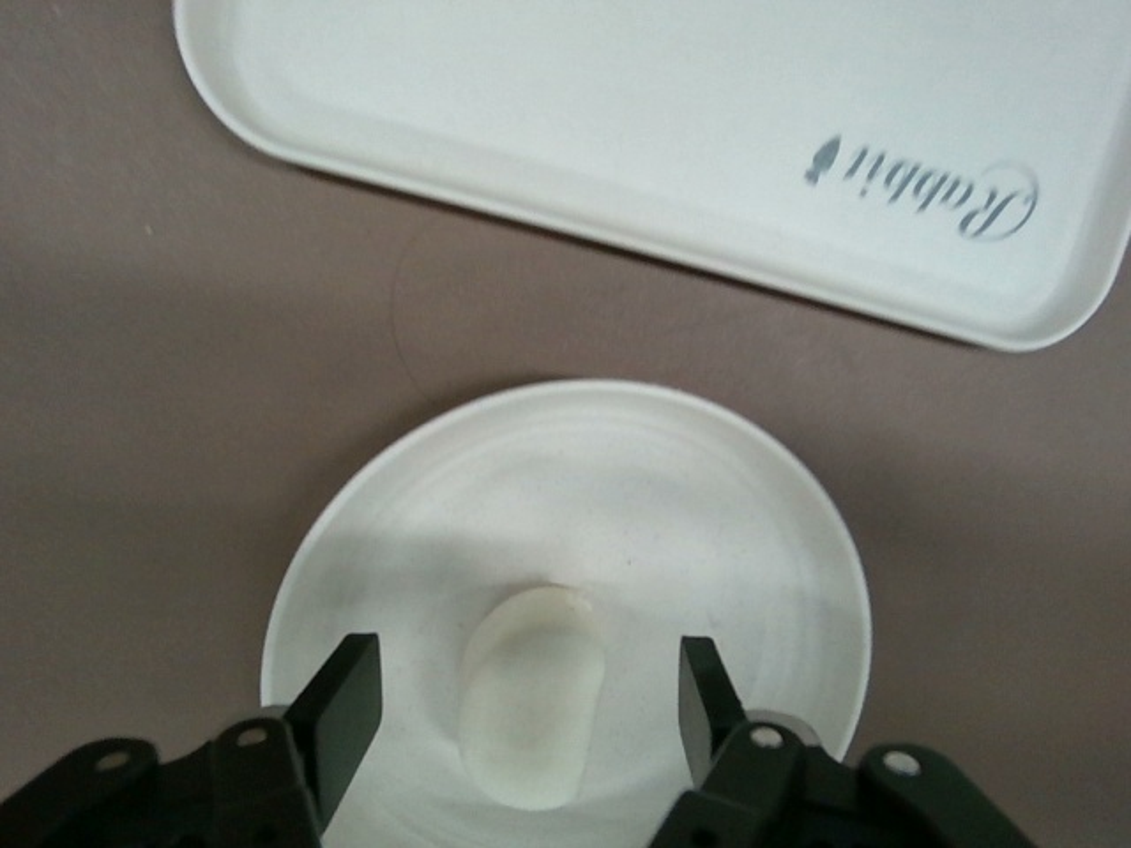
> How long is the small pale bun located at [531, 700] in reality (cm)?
6.4
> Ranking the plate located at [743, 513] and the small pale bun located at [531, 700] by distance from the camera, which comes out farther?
plate
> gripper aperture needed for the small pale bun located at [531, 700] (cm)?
4.0
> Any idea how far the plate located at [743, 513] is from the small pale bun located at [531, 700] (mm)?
89
